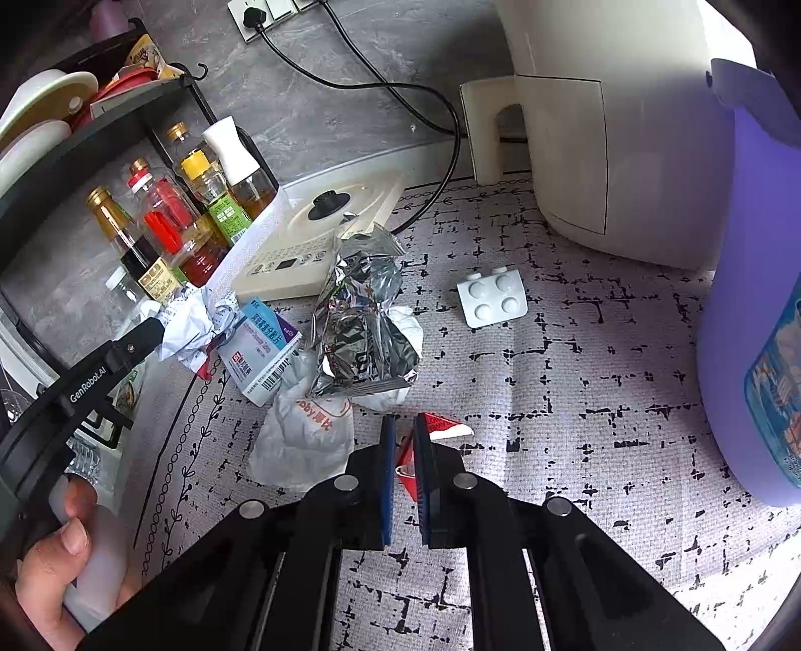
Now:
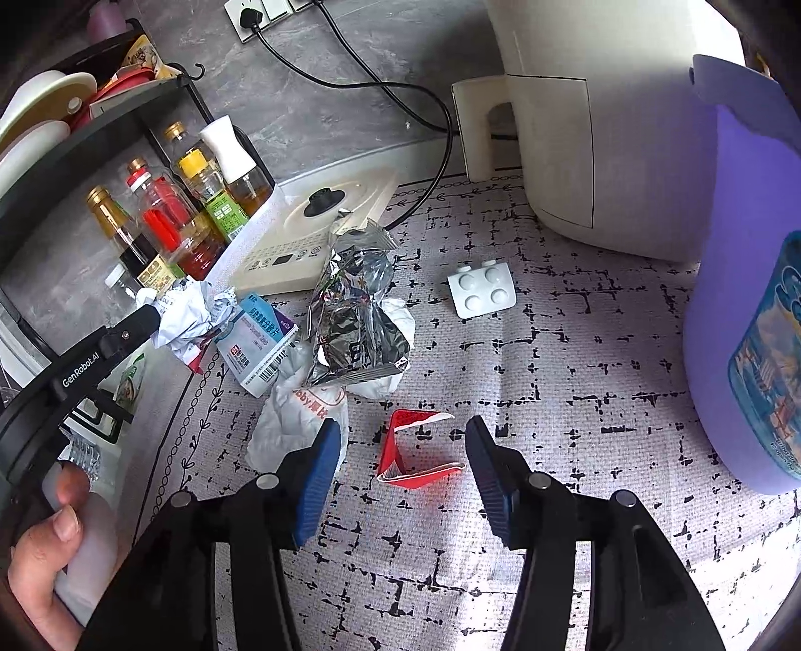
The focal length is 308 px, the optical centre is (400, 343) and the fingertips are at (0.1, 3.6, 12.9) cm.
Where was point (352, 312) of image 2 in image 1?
[358, 321]
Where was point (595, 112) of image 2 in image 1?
[609, 115]
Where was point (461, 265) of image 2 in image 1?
[471, 272]
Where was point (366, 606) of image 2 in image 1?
[371, 622]
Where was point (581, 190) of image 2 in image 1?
[594, 195]
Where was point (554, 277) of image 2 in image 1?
[566, 284]
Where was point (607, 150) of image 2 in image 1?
[621, 155]
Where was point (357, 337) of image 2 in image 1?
[364, 347]
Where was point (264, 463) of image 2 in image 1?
[266, 475]
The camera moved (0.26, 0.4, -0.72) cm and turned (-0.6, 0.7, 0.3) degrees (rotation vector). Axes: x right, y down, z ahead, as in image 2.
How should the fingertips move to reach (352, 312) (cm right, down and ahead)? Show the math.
Same point in image 1: (358, 321)
Lens distortion: small
Without the rotation = (358, 321) rotated by (0.6, -0.7, -0.3) degrees = (354, 318)
Shift in y = 318 − 312 = 6 px, too small to triangulate
Depth ≈ 17.7 cm
Right of the camera = (x − centre x) × depth / focal length = (352 − 400) × 17.7 / 308 = -2.8 cm
Down from the camera = (y − centre y) × depth / focal length = (312 − 343) × 17.7 / 308 = -1.8 cm
From the fingertips = (right, down, depth) − fingertips = (-2.8, -1.8, 17.7) − (0.1, 3.6, 12.9) = (-2.9, -5.4, 4.8) cm
Is that point where the fingertips would close? no
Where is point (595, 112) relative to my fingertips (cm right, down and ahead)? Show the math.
Same point in image 1: (609, 115)
Lens distortion: too large to triangulate
Depth ≈ 11.3 cm
Right of the camera ≈ 11.4 cm
Down from the camera ≈ -13.4 cm
From the fingertips = (right, down, depth) − fingertips = (11.4, -13.4, 11.3) − (0.1, 3.6, 12.9) = (11.3, -17.0, -1.6) cm
Is that point where the fingertips would close? no
